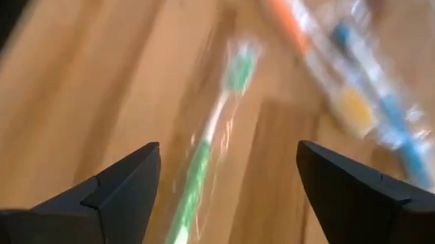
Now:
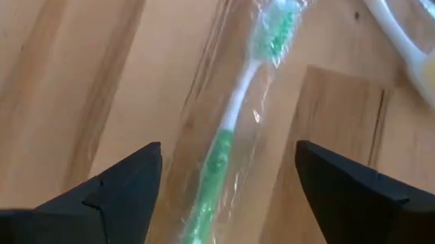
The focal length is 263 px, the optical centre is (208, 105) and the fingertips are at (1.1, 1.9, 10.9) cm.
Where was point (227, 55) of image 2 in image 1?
[205, 89]
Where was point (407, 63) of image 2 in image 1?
[328, 96]
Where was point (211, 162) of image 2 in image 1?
[194, 167]
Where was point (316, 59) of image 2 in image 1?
[269, 90]
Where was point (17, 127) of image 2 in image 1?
[34, 139]
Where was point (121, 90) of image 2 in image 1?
[124, 111]
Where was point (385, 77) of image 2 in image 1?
[314, 106]
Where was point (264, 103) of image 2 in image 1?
[232, 122]
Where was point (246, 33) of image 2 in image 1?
[219, 73]
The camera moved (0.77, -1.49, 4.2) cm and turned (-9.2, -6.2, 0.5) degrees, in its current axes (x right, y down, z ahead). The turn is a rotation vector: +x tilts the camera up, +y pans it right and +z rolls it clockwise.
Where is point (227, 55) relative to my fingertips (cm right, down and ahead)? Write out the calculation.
Same point in image 1: (205, 89)
Lens distortion: small
With the camera's turn undone = (205, 89) rotated by (9.2, 6.2, -0.5) degrees = (234, 46)
Parallax in y = 46 - 55 = -9 px, too small to triangulate
Estimated depth ~ 12.7 cm
Right of the camera = (x - centre x) * depth / focal length = (227 - 208) * 12.7 / 263 = 0.9 cm
Down from the camera = (y - centre y) * depth / focal length = (55 - 105) * 12.7 / 263 = -2.4 cm
Offset = (right, down, depth) - fingertips = (0.9, -2.4, 12.7) - (1.1, 1.9, 10.9) = (-0.2, -4.3, 1.8) cm
Would the fingertips close on that exact spot? no
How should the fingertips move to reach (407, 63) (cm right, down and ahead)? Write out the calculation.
Same point in image 1: (328, 96)
Lens distortion: small
With the camera's turn undone = (328, 96) rotated by (9.2, 6.2, -0.5) degrees = (367, 50)
Parallax in x = 367 - 407 = -40 px
Pixels from centre = 367 - 208 = 159 px
Depth = (focal length * move right - pixels from centre * move ahead) / parallax = (263 * 0.77 - 159 * 4.2) / (-40) = (202.51 - 667.8) / (-40) = -465.29 / (-40) = 11.6 cm
Right of the camera = (x - centre x) * depth / focal length = (407 - 208) * 11.6 / 263 = 8.8 cm
Down from the camera = (y - centre y) * depth / focal length = (63 - 105) * 11.6 / 263 = -1.9 cm
Offset = (right, down, depth) - fingertips = (8.8, -1.9, 11.6) - (1.1, 1.9, 10.9) = (7.7, -3.8, 0.7) cm
Would the fingertips close on that exact spot? no
